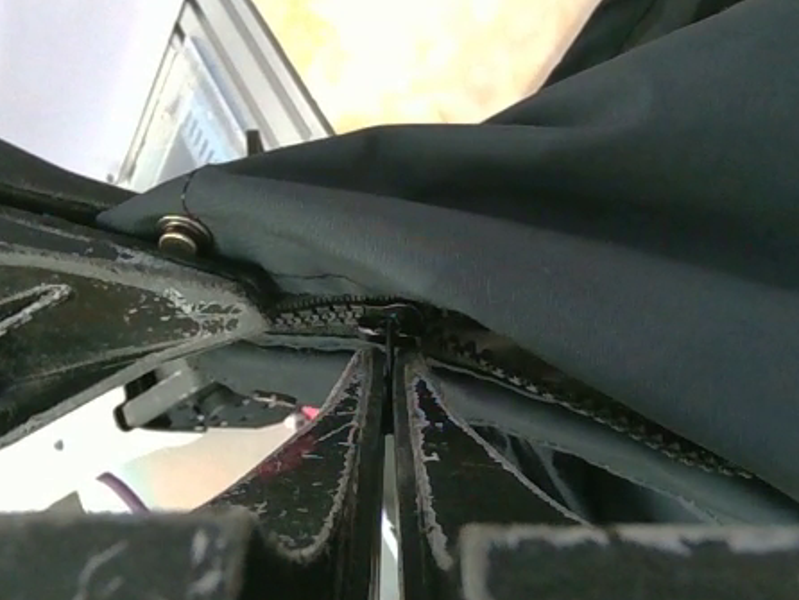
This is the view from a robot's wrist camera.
Distance from the fingertips to the dark zipper at (604, 407): 0.041 m.
